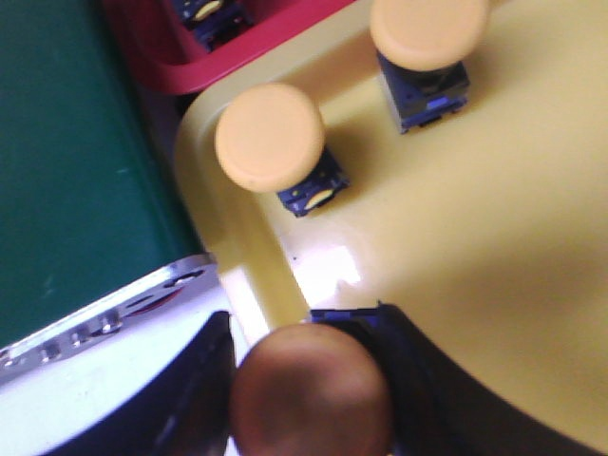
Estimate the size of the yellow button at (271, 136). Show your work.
Actual size ≈ 3.7 cm
Endpoints: (217, 150), (322, 124)
Size in the image = sqrt((322 - 217)^2 + (150 - 124)^2) = 108 px
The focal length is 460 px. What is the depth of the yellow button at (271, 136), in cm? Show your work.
Depth = focal length * actual size / size in the image = 460 * 3.7 / 108 = 15.8 cm
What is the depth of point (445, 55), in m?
0.150
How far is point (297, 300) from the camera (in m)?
0.219
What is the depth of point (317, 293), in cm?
22.2
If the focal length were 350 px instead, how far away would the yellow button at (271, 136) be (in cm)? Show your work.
Depth = focal length * actual size / size in the image = 350 * 3.7 / 108 = 12.0 cm
